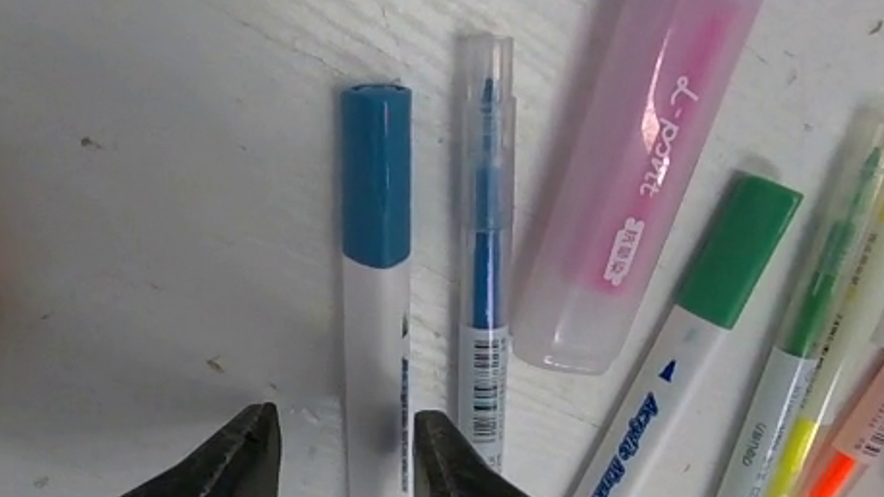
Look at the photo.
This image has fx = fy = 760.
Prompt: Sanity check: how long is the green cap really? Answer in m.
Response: 0.03 meters

